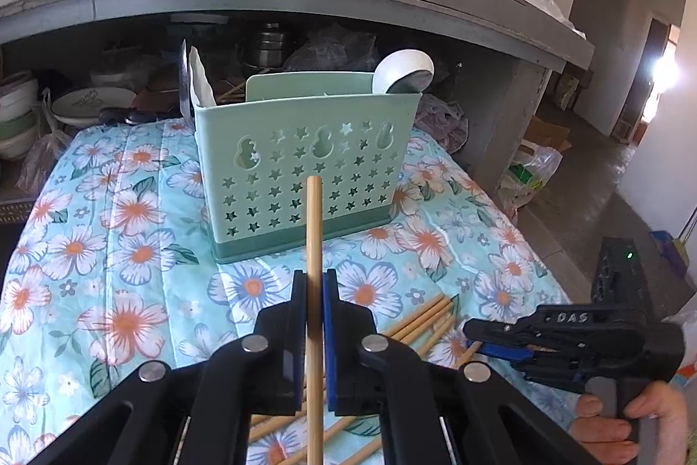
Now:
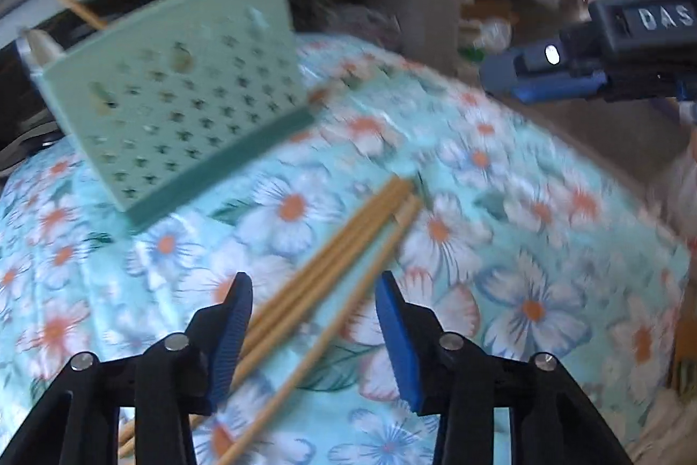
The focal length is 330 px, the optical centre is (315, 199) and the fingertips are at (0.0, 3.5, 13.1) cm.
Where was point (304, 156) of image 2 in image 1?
[381, 254]
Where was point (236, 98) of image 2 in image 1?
[345, 187]
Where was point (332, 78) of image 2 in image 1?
[412, 182]
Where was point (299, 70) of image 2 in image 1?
[397, 176]
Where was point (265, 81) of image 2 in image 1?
[371, 181]
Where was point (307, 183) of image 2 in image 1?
[379, 279]
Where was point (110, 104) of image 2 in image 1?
[251, 160]
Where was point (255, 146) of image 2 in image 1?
[340, 227]
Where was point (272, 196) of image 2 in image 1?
[351, 280]
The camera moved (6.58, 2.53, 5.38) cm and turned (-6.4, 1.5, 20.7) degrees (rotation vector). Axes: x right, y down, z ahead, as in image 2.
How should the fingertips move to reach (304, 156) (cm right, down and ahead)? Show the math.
Same point in image 1: (381, 254)
Lens distortion: small
Corrected for the turn = (381, 254) rotated by (6.4, -1.5, -20.7) degrees = (380, 192)
Parallax in x = 380 - 304 = 76 px
Pixels from centre = 380 - 315 = 65 px
Depth = (focal length · move right - pixels from centre · move ahead) / parallax = (330 · 6.58 - 65 · 5.38) / 76 = (2171.4 - 349.7) / 76 = 1821.7 / 76 = 24.0 cm
Right of the camera = (x - centre x) · depth / focal length = (304 - 315) · 24.0 / 330 = -0.8 cm
Down from the camera = (y - centre y) · depth / focal length = (156 - 199) · 24.0 / 330 = -3.1 cm
From the fingertips = (right, down, depth) - fingertips = (-0.8, -3.1, 24.0) - (0.0, 3.5, 13.1) = (-0.8, -6.6, 10.9) cm
Between the fingers? no
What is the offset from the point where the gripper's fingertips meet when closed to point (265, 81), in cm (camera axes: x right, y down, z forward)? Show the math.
Same point in image 1: (371, 181)
Lens distortion: small
Corrected for the turn = (371, 181) rotated by (6.4, -1.5, -20.7) degrees = (346, 127)
Parallax in x = 346 - 265 = 81 px
Pixels from centre = 346 - 315 = 31 px
Depth = (focal length · move right - pixels from centre · move ahead) / parallax = (330 · 6.58 - 31 · 5.38) / 81 = (2171.4 - 166.78) / 81 = 2004.62 / 81 = 24.7 cm
Right of the camera ≈ -4.0 cm
Down from the camera ≈ -9.3 cm
From the fingertips = (right, down, depth) - fingertips = (-4.0, -9.3, 24.7) - (0.0, 3.5, 13.1) = (-4.0, -12.8, 11.6) cm
Between the fingers? no
